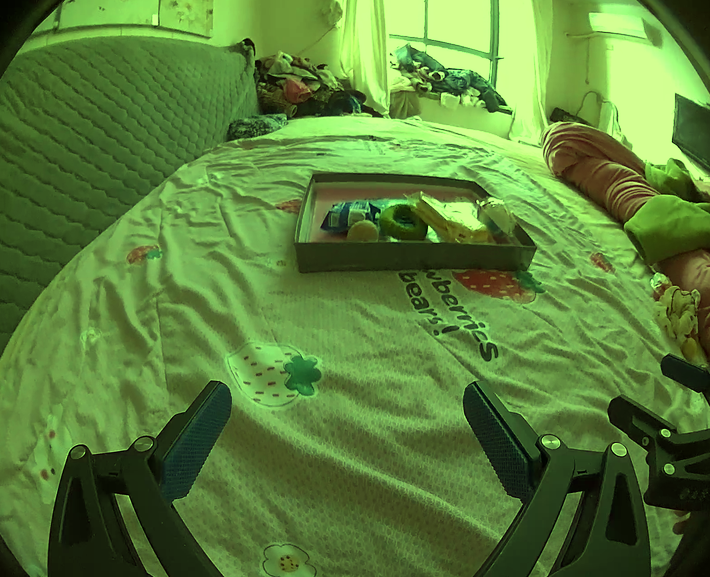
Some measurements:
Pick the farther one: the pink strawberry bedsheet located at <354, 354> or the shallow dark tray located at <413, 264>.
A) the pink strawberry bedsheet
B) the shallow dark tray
B)
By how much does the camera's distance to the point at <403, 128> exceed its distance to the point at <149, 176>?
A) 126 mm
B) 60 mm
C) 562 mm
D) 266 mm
C)
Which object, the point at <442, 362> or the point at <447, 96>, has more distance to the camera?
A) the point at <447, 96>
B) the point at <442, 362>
A)
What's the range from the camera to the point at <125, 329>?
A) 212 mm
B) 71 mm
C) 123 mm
A)
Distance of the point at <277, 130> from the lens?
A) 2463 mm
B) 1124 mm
B)
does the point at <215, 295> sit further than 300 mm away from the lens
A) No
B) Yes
A)
